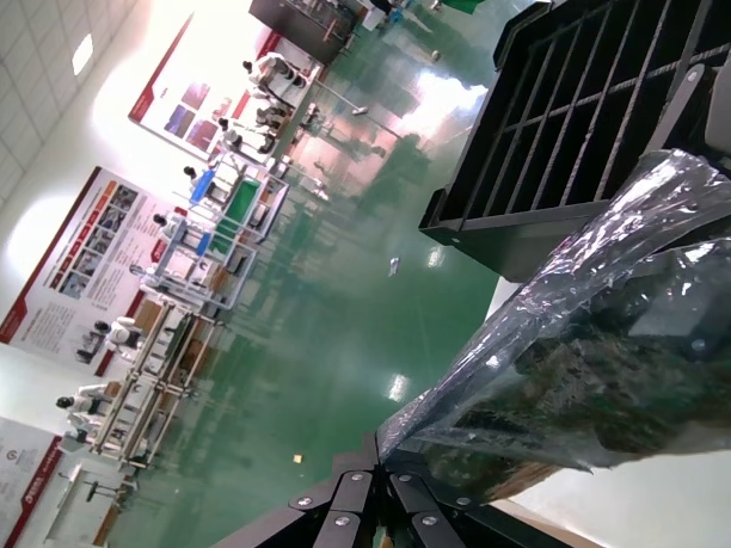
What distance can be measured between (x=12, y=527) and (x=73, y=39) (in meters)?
6.209

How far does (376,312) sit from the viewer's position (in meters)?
2.850

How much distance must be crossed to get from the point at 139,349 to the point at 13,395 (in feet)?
5.841

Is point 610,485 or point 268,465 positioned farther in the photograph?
point 268,465

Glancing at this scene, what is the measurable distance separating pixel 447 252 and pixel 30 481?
256.53 inches

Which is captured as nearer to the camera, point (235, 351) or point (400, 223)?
point (400, 223)

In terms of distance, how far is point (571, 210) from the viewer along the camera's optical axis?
39.9cm

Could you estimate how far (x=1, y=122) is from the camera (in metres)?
5.323

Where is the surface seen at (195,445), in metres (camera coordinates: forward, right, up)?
(4.851, -1.782, -1.801)

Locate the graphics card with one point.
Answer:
(599, 386)

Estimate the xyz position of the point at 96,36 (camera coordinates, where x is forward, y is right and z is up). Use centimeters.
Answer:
(617.8, -362.1, 319.6)

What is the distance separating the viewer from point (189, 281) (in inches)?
247.66

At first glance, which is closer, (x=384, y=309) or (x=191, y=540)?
(x=384, y=309)

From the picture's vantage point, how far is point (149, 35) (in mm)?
6762

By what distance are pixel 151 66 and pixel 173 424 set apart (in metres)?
5.105

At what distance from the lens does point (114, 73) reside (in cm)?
659.7

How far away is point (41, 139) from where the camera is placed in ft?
20.323

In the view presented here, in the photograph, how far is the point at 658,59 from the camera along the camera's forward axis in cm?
43.3
